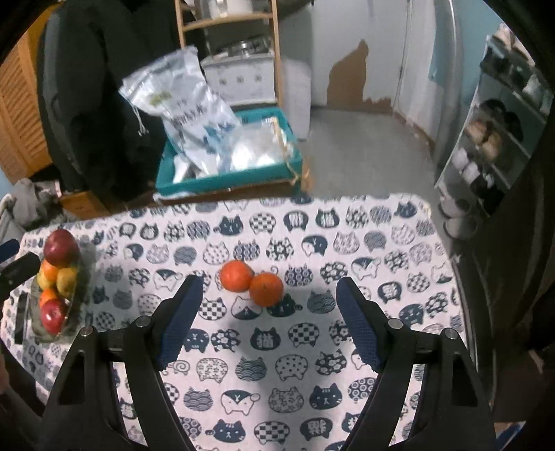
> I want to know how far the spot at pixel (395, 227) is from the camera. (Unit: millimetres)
319
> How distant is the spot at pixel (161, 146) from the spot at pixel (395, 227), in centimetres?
63.0
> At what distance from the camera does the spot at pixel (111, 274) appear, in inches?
11.4
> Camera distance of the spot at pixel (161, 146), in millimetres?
553
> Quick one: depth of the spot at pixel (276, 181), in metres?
0.489
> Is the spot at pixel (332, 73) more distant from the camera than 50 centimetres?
yes
